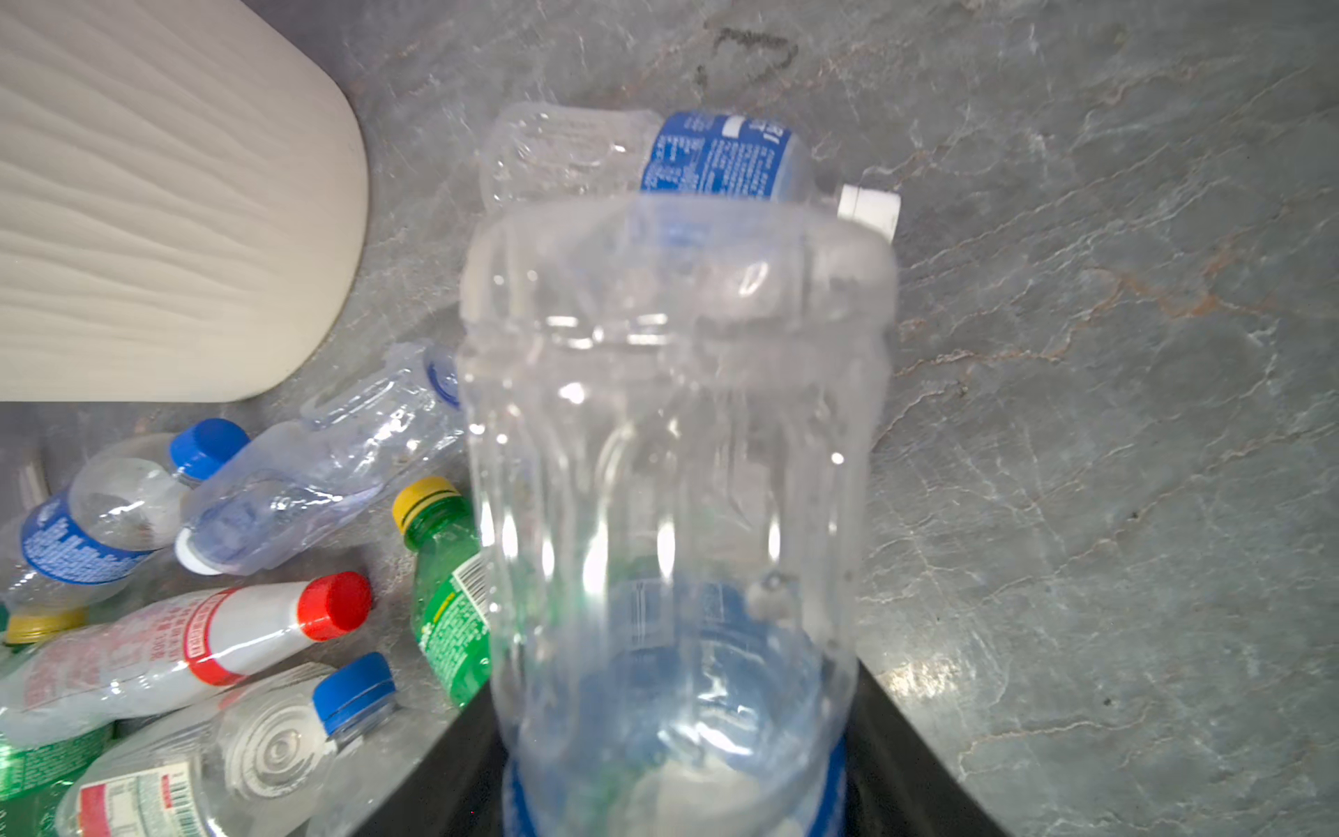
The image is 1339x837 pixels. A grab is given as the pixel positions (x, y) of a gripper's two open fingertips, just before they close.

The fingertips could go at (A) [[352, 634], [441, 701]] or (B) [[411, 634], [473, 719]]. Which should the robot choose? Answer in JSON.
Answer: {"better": "A", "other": "slips"}

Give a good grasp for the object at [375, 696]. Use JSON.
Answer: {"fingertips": [[366, 624], [416, 739]]}

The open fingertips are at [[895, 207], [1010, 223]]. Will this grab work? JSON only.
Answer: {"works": false, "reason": "finger_hits_object"}

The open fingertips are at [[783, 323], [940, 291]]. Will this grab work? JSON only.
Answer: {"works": false, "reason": "slips"}

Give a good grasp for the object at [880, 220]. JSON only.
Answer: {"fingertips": [[822, 174], [905, 312]]}

